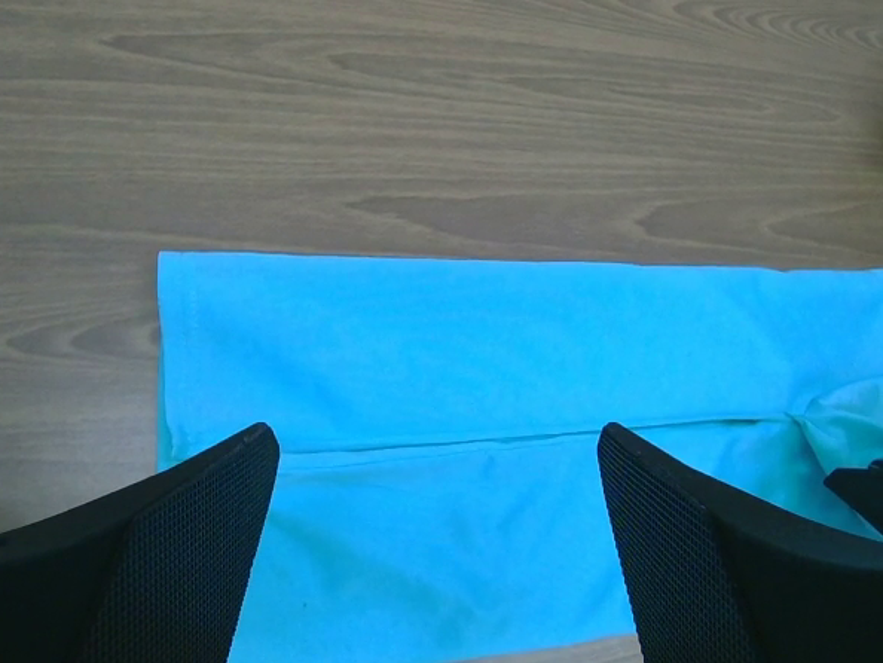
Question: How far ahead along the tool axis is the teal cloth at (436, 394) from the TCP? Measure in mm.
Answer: around 112 millimetres

